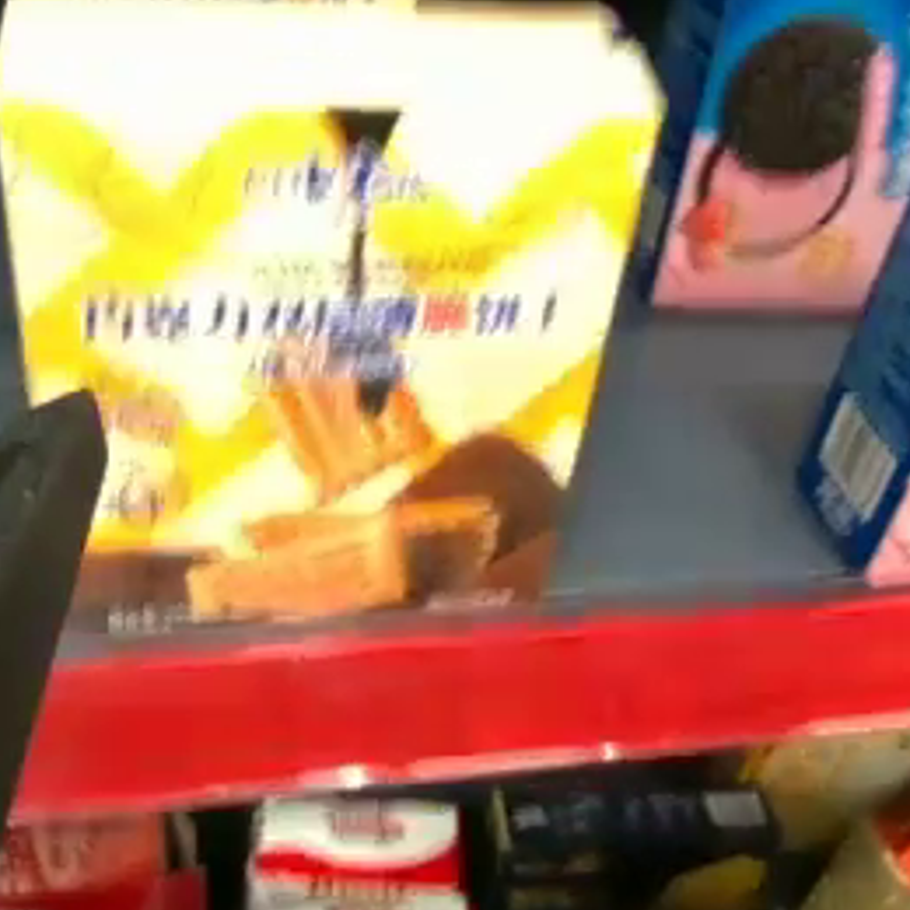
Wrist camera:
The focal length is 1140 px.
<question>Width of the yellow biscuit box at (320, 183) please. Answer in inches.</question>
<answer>4.6</answer>
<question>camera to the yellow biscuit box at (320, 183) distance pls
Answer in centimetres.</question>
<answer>20.6</answer>
